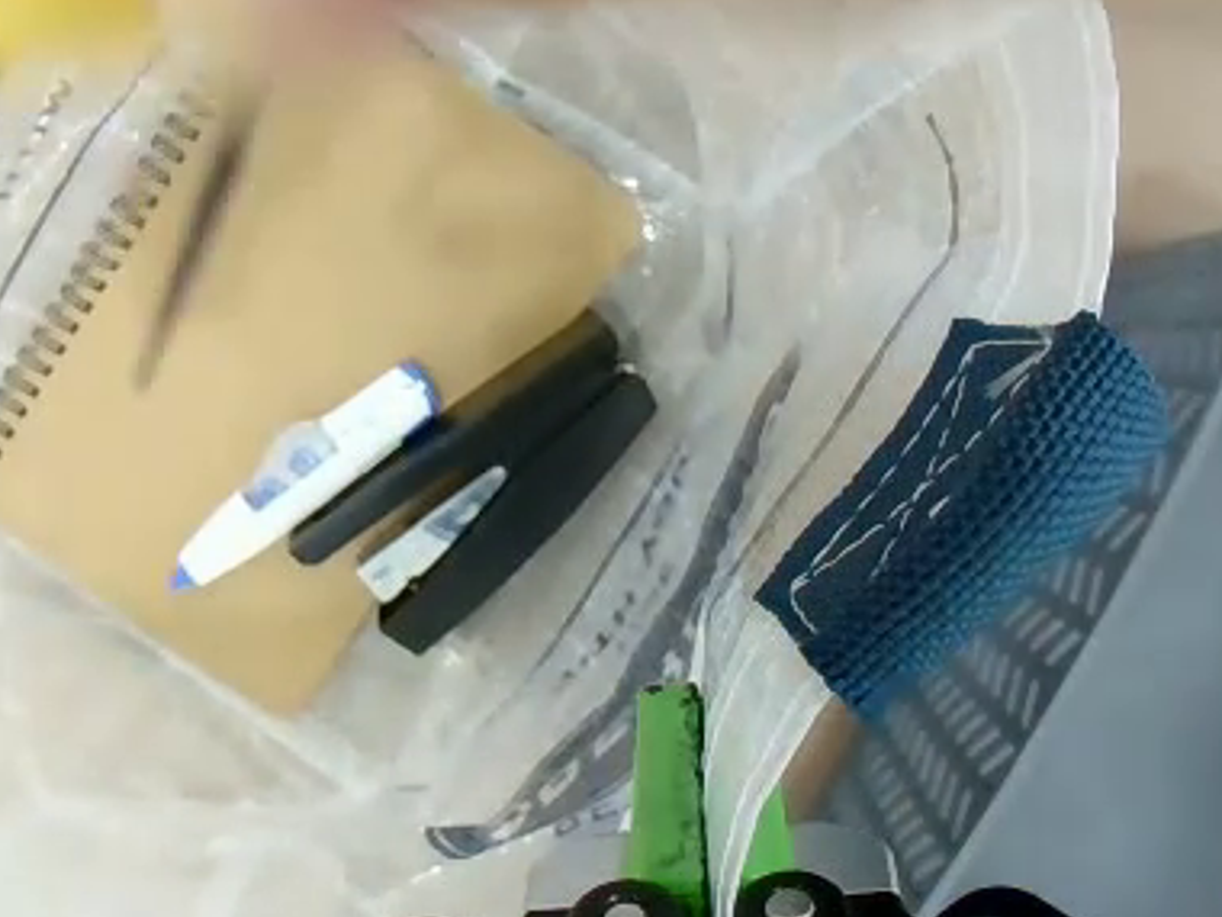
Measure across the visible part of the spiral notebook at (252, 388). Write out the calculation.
Actual span ≈ 14.2 cm
Opposite edges: (104, 599), (467, 84)
Span in pixels = √((467 − 104)² + (599 − 84)²) = 630 px
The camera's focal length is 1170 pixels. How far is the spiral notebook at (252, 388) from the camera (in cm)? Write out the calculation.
Distance = focal length × actual span / span in pixels = 1170 × 14.2 / 630 = 26.4 cm
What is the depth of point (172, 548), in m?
0.252
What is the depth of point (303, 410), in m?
0.248
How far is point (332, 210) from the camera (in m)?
0.245
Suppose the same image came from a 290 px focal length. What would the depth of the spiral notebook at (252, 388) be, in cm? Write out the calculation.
Distance = focal length × actual span / span in pixels = 290 × 14.2 / 630 = 6.5 cm
